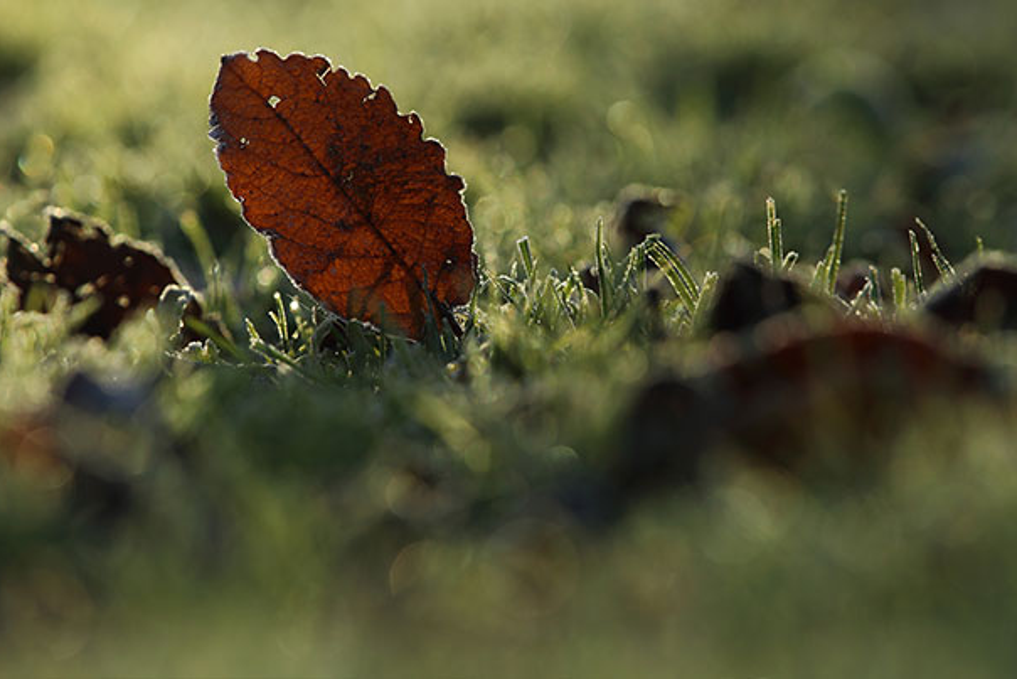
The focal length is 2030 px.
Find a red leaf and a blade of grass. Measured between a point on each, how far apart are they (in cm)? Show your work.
Red leaf: at (342, 189), depth ≈ 40.2 cm
Blade of grass: at (837, 241), depth ≈ 39.5 cm
Difference across the image ≈ 9.8 cm
Depth difference = 40.2 - 39.5 = 0.7 cm
Total distance = √(difference across the image² + depth difference²) = √(9.8² + 0.7²) = 9.8 cm
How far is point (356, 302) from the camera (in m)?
0.403
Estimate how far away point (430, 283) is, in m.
0.410
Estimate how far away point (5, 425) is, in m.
0.323
